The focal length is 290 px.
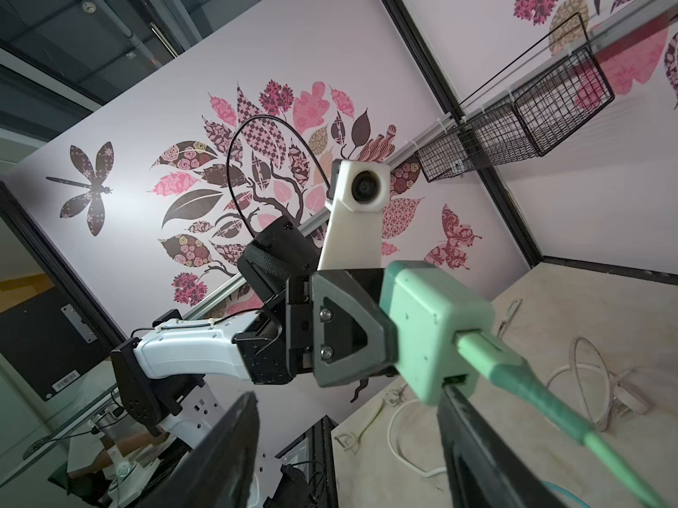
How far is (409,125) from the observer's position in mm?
760

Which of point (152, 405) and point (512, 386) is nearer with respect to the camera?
point (512, 386)

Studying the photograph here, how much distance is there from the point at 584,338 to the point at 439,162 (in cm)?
47.4

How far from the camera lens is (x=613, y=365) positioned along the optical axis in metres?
0.44

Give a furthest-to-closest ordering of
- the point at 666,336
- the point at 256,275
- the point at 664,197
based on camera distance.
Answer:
the point at 664,197 > the point at 666,336 > the point at 256,275

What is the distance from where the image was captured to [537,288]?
0.69 m

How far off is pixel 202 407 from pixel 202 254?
0.40 metres

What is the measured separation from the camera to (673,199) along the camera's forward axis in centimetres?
44.8

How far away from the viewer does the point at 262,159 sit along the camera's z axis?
0.73 m

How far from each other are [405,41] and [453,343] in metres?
0.86

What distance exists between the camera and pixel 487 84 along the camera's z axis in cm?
61.6

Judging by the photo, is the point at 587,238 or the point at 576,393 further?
the point at 587,238

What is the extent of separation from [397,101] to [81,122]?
2.554 ft

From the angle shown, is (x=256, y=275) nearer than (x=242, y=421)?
No

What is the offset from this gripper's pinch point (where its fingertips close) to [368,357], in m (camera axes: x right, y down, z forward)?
(0.012, -0.002, 0.036)

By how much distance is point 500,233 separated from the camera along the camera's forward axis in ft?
2.68

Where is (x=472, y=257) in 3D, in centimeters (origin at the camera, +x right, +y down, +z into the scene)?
(38.8, 0.6, 81.6)

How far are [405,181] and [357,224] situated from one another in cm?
61.5

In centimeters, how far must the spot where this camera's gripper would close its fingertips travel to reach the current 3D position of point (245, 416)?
3.1

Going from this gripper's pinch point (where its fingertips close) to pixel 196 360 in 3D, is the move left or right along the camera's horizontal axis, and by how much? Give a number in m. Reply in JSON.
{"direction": "left", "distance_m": 0.174}

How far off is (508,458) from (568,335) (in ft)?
2.03

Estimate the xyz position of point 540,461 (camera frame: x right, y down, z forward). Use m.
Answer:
(0.282, 0.271, 0.403)

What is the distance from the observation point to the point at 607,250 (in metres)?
0.61

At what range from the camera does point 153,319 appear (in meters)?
0.74

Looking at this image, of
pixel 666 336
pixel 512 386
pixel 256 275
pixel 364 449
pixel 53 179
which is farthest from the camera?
pixel 53 179

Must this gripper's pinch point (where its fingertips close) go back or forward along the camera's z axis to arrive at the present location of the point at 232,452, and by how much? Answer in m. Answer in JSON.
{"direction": "back", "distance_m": 0.021}

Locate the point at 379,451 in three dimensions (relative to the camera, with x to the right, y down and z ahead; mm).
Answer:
(85, 375, 596)
